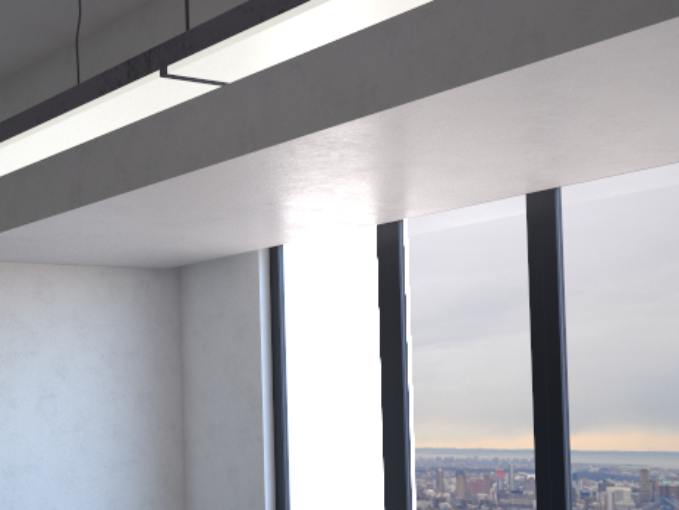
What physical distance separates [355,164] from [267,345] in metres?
3.01

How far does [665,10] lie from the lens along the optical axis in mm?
3598

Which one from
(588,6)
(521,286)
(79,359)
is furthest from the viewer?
(79,359)

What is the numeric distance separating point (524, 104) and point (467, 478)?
2883 mm

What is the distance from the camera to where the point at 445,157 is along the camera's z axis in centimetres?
534

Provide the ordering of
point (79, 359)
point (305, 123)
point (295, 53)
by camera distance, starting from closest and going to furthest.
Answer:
point (295, 53), point (305, 123), point (79, 359)

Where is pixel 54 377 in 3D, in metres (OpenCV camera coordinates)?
(-1.85, 0.79, 8.34)

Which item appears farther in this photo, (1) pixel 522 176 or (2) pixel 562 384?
(2) pixel 562 384

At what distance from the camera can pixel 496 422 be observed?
669 centimetres

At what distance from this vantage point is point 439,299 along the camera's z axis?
7.08m

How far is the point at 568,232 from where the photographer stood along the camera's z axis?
640 cm

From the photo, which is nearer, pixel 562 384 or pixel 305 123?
pixel 305 123

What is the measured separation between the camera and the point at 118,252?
795 centimetres

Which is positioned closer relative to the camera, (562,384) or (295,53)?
(295,53)

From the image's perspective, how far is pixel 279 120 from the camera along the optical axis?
495 cm

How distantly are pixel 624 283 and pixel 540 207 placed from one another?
639 mm

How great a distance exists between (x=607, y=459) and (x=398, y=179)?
1.65 meters

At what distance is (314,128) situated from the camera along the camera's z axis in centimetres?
478

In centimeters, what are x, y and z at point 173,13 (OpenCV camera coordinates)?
(-71, -102, 560)

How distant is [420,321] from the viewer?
7.19 m

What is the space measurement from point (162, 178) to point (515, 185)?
1629 millimetres

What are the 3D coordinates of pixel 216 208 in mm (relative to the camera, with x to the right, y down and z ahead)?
(-607, -227, 6412)

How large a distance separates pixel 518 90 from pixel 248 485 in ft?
15.0
